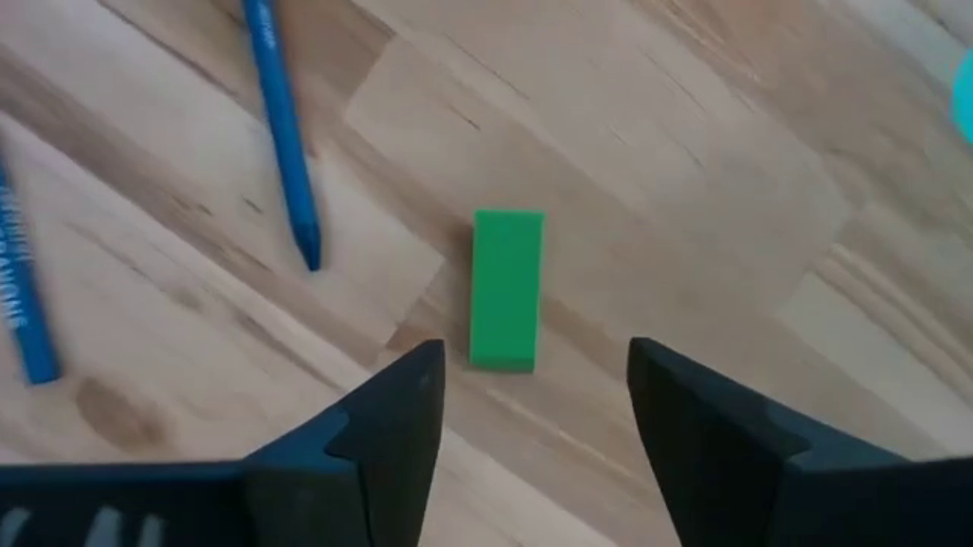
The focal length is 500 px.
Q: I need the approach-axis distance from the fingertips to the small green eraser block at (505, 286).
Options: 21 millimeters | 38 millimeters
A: 38 millimeters
